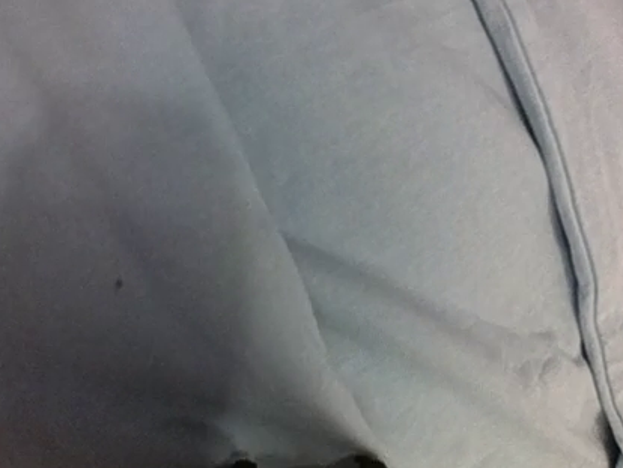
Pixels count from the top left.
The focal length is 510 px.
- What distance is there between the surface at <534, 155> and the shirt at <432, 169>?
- approx 3.9 cm
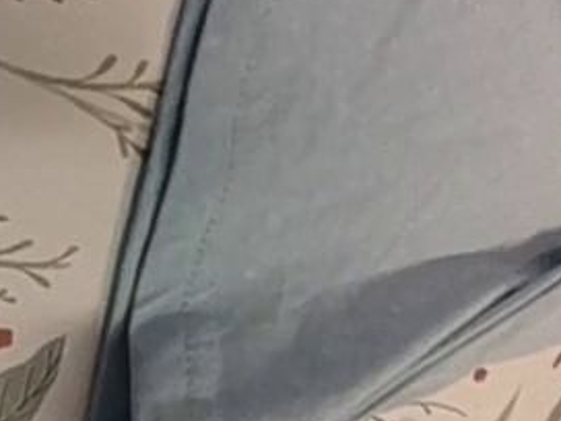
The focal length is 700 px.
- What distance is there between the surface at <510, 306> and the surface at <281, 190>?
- approx 8.9 cm
